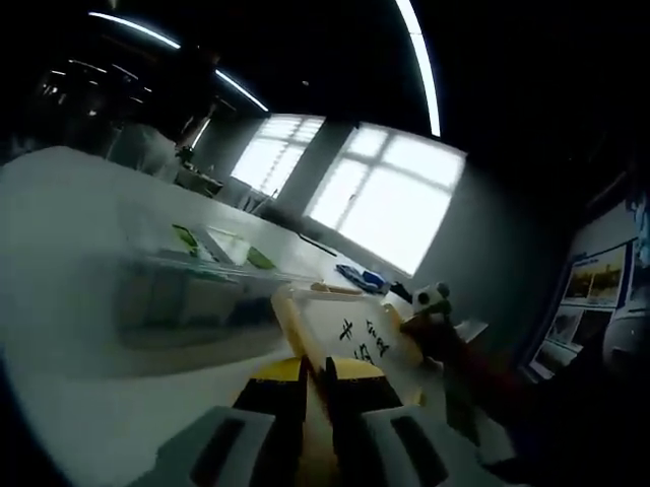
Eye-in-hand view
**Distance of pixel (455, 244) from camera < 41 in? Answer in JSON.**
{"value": false}

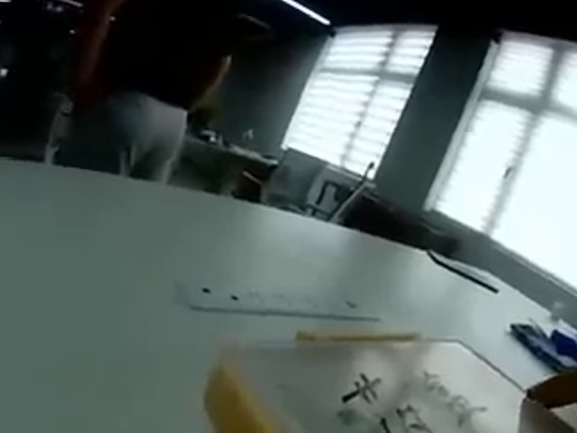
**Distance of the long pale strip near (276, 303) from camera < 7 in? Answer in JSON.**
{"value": false}

